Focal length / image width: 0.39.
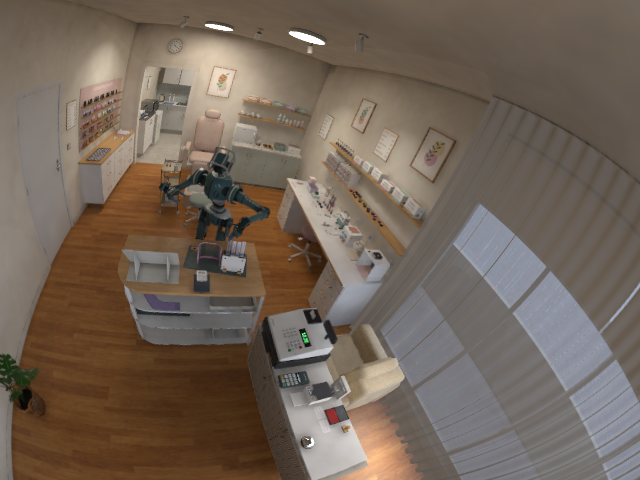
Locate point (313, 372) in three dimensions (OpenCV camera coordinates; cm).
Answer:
(-4.4, 89.7, 150.8)

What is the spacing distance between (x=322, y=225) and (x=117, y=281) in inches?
103.81

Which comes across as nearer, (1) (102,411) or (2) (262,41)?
(1) (102,411)

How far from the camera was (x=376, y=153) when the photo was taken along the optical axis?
3002 mm

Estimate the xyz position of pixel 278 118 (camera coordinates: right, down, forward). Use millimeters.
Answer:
(-850, -2488, 4595)

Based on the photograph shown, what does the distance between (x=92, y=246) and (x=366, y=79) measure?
4613 mm

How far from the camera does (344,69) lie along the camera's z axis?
12.509 ft

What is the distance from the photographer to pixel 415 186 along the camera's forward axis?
2.44 m

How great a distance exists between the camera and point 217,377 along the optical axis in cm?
189.8

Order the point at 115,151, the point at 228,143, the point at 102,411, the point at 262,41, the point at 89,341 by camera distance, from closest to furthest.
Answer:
1. the point at 102,411
2. the point at 89,341
3. the point at 115,151
4. the point at 262,41
5. the point at 228,143

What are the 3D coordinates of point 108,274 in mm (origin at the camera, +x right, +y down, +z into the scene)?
(-2480, 405, 2131)

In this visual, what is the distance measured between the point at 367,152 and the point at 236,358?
296.7 cm

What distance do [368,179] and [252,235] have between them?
1.94m

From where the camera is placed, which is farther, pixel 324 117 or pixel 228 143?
pixel 228 143

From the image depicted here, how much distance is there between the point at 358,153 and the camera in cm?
336.9

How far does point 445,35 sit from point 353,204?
8.524ft

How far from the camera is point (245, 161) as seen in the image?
4569 mm

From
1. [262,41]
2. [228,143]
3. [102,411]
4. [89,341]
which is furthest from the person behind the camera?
[228,143]

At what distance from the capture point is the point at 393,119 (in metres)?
2.74

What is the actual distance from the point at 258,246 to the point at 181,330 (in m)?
1.79

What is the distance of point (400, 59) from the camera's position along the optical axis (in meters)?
1.87

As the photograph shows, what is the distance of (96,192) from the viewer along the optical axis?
257.5cm
